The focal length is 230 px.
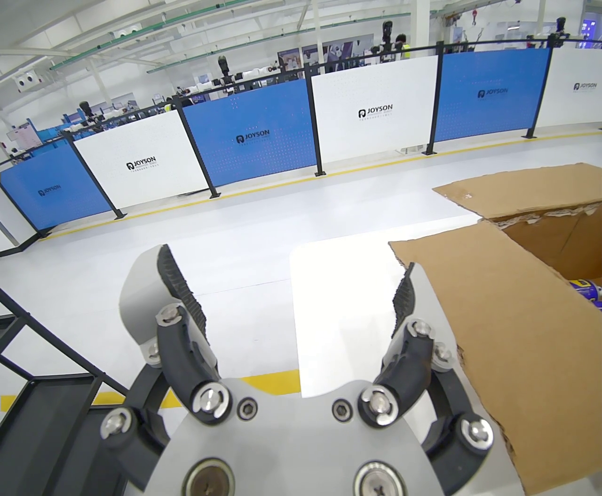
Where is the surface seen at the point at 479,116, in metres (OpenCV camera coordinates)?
(2.261, -1.667, 2.569)

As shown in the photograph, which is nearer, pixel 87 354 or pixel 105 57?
pixel 87 354

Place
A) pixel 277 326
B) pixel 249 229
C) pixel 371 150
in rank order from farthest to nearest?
pixel 371 150 → pixel 249 229 → pixel 277 326

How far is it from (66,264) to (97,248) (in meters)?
0.312

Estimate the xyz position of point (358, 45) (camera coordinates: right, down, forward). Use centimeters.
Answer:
(210.7, -668.3, 684.7)

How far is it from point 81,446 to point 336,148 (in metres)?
3.157

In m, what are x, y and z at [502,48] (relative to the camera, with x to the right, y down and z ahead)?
(2.539, -2.488, 2.376)

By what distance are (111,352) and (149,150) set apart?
7.686ft

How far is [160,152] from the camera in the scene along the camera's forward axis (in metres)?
2.614

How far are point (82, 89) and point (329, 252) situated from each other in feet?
27.993

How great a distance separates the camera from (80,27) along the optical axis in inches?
186.40

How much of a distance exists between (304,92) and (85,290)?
9.129 ft

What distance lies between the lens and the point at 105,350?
1.249 metres

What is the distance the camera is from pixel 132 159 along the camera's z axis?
2.634 m

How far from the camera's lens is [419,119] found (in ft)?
8.414

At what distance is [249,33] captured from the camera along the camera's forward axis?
5492 mm

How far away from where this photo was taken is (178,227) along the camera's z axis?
2.361m

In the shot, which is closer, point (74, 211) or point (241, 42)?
point (74, 211)

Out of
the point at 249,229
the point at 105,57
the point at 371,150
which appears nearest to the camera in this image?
the point at 249,229

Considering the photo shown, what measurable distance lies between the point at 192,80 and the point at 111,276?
6.275m

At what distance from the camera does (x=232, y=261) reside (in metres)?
1.713

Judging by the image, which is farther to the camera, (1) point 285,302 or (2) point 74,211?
(2) point 74,211

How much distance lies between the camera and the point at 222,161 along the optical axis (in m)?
2.733
